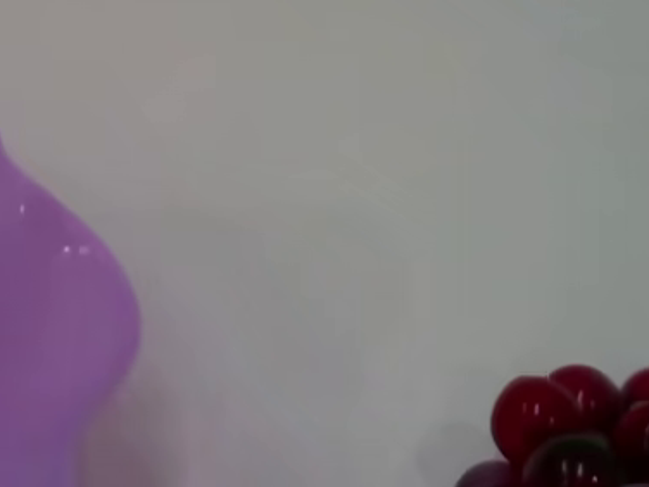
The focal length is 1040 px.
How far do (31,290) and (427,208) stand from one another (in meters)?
0.12

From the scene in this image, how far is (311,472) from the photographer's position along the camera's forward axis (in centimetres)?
23.7

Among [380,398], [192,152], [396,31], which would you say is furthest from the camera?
[396,31]

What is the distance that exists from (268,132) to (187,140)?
24 mm

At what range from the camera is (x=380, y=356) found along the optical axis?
258 mm

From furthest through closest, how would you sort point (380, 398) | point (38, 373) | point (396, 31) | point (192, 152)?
1. point (396, 31)
2. point (192, 152)
3. point (380, 398)
4. point (38, 373)

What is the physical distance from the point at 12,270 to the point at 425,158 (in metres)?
0.13

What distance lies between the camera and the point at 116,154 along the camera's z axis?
307mm

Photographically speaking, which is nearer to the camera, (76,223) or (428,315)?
(76,223)

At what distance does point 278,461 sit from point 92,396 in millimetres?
59

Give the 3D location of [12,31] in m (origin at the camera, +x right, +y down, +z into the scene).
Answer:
(-0.102, -0.070, 0.346)

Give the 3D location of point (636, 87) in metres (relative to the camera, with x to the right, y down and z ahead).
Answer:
(0.099, -0.050, 0.331)

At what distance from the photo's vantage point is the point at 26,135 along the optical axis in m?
0.31

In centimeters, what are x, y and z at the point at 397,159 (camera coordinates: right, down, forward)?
(2.2, -2.5, 30.7)

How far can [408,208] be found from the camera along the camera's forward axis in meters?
0.29

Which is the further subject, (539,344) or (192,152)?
(192,152)

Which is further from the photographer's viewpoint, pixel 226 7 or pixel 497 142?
pixel 226 7

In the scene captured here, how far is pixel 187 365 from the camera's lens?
0.26m

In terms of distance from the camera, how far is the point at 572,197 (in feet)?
0.97

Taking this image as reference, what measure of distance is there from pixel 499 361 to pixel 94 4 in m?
0.19

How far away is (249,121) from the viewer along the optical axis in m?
0.32

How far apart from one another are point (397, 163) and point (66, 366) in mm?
132

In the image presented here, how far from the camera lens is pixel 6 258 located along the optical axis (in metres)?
0.23
